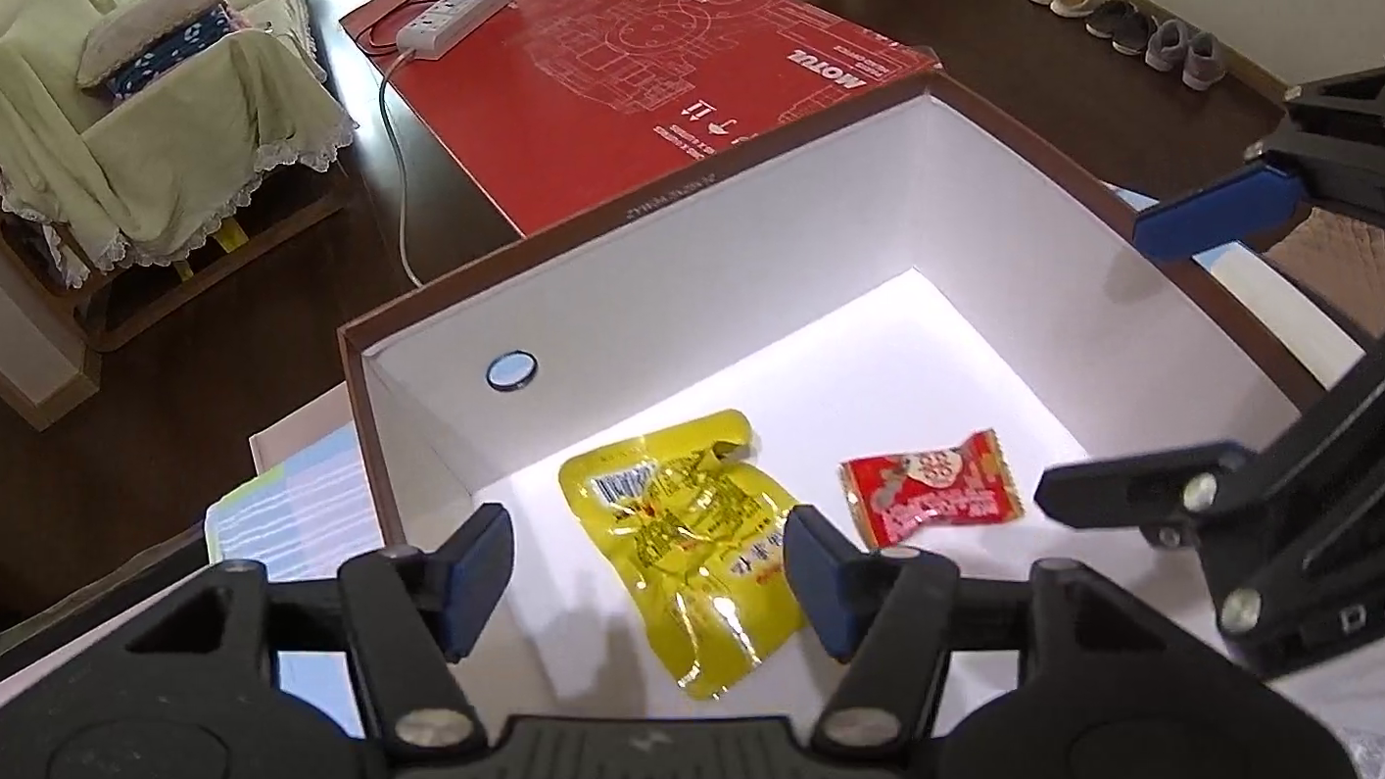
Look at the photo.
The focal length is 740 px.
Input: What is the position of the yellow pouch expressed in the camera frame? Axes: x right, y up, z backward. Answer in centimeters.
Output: (1.4, -7.6, -26.5)
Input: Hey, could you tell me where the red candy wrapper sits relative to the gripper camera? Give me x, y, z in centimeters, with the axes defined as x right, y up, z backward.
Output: (10.7, -5.4, -26.2)
